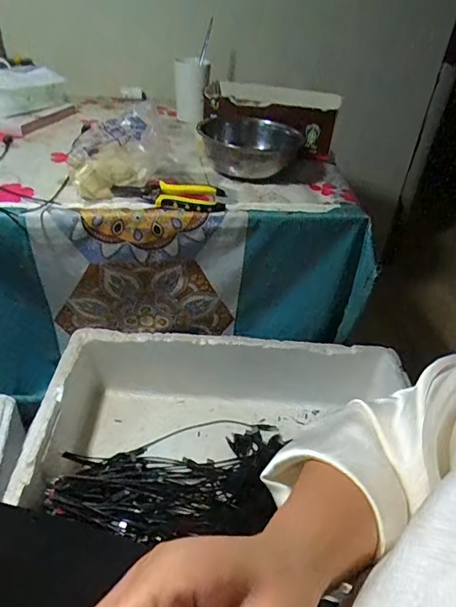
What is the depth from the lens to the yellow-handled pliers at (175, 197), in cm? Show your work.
Edge pixels: (111, 191), (224, 202)
True span across the line of sight ~ 17.2 cm
Span in the image = sqrt((224 - 111)**2 + (202 - 191)**2) = 114 px
Focal length ~ 470 px
Distance from the camera = focal length * true span / span in the image = 470 * 17.2 / 114 = 70.9 cm
